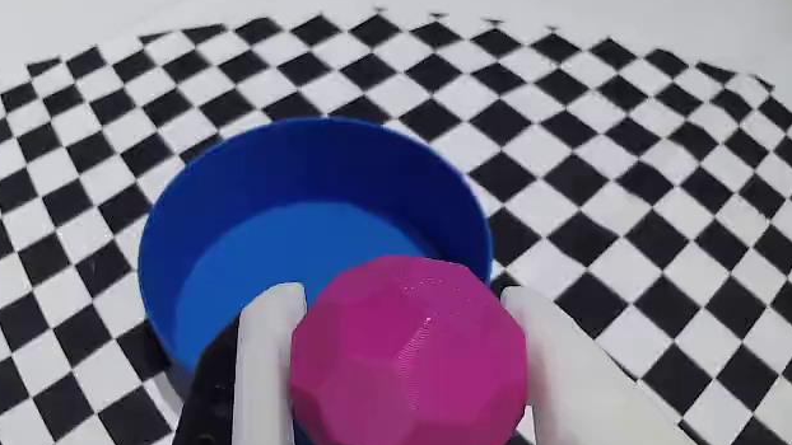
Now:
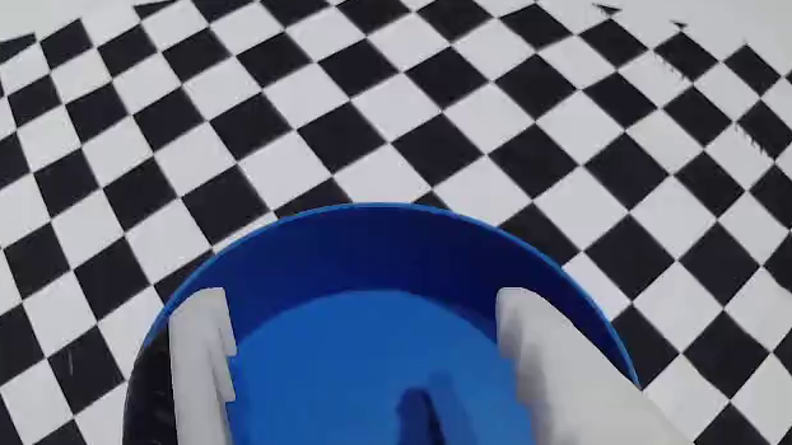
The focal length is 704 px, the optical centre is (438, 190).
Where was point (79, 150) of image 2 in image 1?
[100, 131]
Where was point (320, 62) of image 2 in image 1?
[277, 67]
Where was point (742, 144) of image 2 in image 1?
[600, 104]
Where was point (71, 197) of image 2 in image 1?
[95, 160]
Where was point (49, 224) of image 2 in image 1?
[77, 178]
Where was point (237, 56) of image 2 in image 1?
[217, 66]
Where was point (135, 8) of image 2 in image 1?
[139, 38]
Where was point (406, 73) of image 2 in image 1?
[340, 71]
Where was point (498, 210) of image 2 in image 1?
hidden
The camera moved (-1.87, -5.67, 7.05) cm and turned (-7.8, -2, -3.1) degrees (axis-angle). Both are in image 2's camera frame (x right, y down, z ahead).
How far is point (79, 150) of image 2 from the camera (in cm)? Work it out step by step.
Same point in image 1: (100, 131)
Lens distortion: too large to triangulate
Depth by eye ≈ 19.7 cm
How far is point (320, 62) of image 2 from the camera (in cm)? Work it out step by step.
Same point in image 1: (277, 67)
Lens distortion: small
With the camera's turn undone = (277, 67) rotated by (7.8, 2, 3.1) degrees = (307, -42)
Disparity in y = -42 − 62 = -104 px
Pixels from centre = -42 − 190 = -232 px
Depth = (focal length × move down − pixels from centre × move ahead) ÷ disparity = (704 × (-5.67) − (-232) × 7.05) ÷ (-104) = (-3991.68 − (-1635.6)) ÷ (-104) = -2356.08 ÷ (-104) = 22.7 cm
